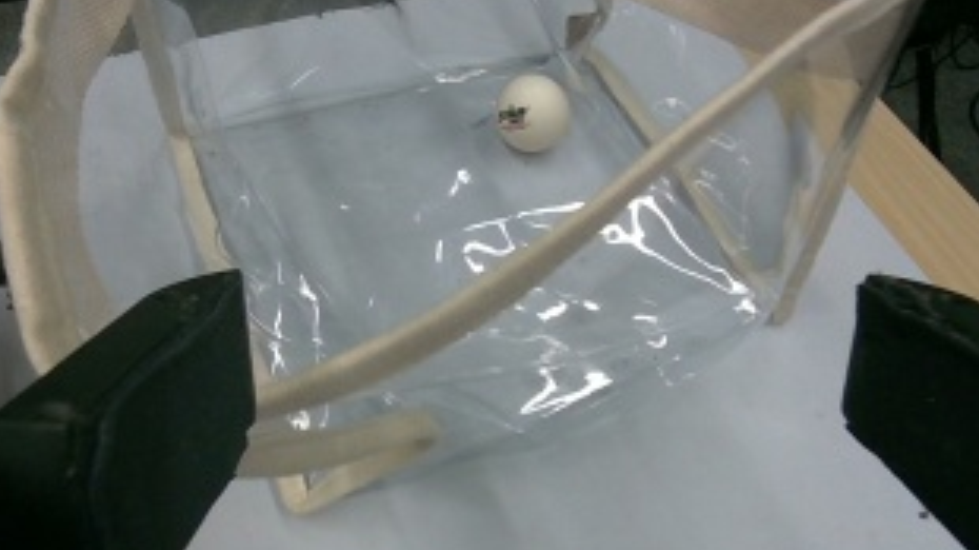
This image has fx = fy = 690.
The white ball: how wide (centimetres)? Round it.
4
